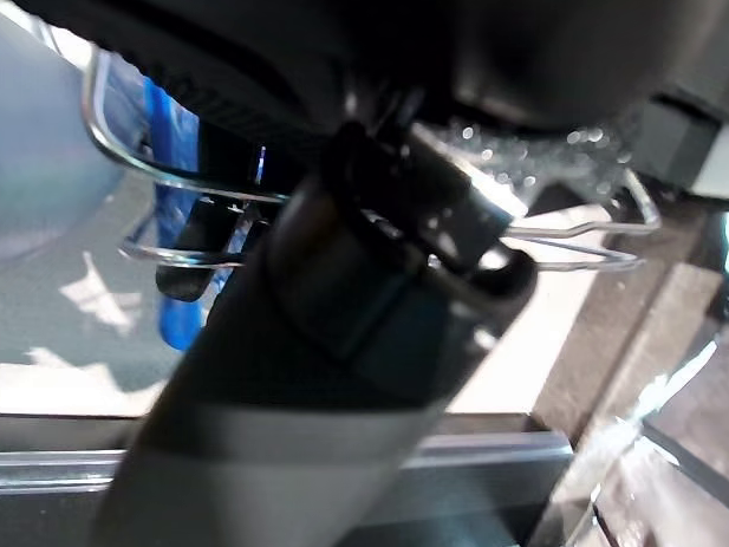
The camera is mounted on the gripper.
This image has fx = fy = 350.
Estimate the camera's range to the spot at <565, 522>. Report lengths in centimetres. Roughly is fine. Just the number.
82
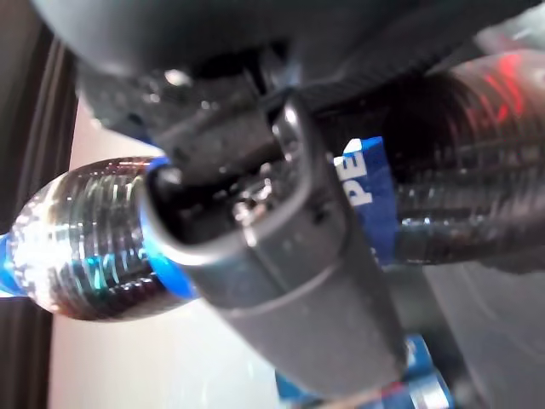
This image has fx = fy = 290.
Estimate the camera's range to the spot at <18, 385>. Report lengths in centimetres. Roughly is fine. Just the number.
52
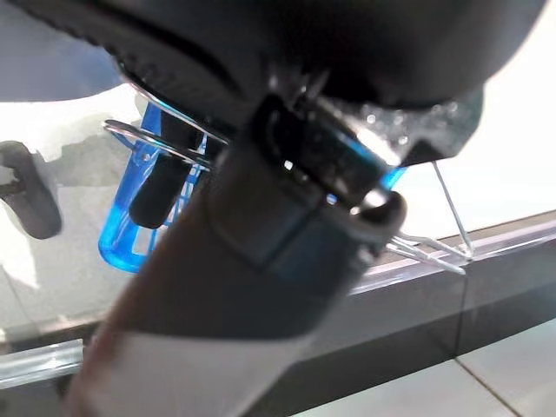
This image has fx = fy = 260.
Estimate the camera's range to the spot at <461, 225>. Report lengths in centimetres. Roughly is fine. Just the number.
70
